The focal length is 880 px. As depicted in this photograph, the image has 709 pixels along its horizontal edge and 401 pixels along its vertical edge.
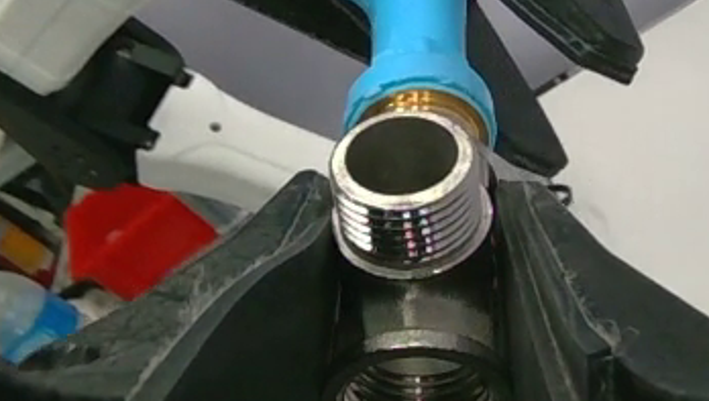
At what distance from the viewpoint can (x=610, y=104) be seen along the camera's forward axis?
73.0 cm

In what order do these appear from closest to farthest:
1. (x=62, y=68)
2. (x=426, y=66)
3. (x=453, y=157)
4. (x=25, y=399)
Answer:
1. (x=25, y=399)
2. (x=453, y=157)
3. (x=426, y=66)
4. (x=62, y=68)

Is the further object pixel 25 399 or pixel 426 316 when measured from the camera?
pixel 426 316

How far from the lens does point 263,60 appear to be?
81.4 centimetres

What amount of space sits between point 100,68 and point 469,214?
0.440 metres

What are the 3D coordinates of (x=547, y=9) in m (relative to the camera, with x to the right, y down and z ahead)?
(0.038, -0.038, 0.170)

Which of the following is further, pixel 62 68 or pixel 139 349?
pixel 62 68

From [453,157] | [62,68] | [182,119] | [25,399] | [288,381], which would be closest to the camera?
[25,399]

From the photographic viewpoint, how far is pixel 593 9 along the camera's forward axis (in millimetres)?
170

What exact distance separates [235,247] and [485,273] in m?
0.039

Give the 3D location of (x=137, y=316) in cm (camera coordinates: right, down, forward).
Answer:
(-2.1, 1.1, 9.0)

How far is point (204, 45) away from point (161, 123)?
27.9cm

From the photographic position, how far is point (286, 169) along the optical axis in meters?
0.543

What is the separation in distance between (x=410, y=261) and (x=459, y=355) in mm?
14

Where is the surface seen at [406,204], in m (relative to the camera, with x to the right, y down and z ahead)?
(0.007, 0.000, 0.121)

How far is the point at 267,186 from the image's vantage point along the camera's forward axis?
0.546 meters

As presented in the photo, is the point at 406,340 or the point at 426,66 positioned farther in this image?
the point at 426,66

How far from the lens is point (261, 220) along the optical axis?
11.8cm

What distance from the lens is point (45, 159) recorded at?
54.0 cm

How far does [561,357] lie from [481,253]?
39 mm

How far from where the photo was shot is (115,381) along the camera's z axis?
68 mm

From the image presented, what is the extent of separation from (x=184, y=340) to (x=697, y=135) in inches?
25.36

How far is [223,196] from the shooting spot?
0.565 meters
